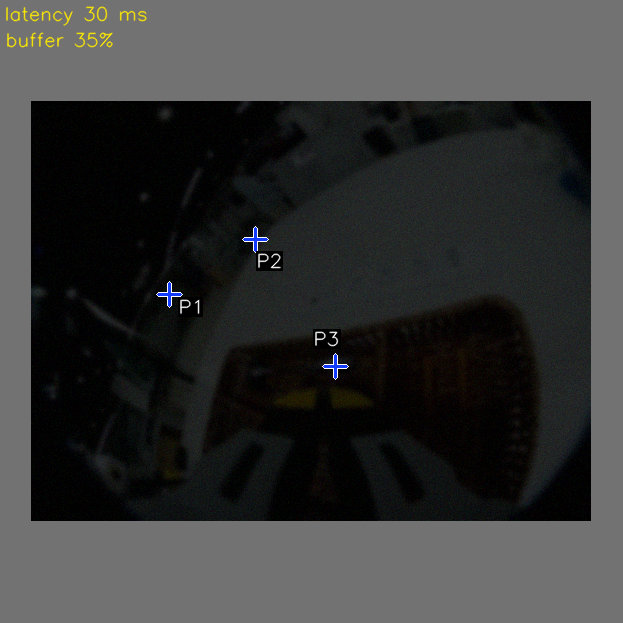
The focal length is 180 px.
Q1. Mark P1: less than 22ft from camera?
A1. yes

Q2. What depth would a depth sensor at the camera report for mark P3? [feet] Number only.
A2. 0.6

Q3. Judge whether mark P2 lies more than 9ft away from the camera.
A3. yes

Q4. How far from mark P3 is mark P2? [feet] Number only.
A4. 17.4

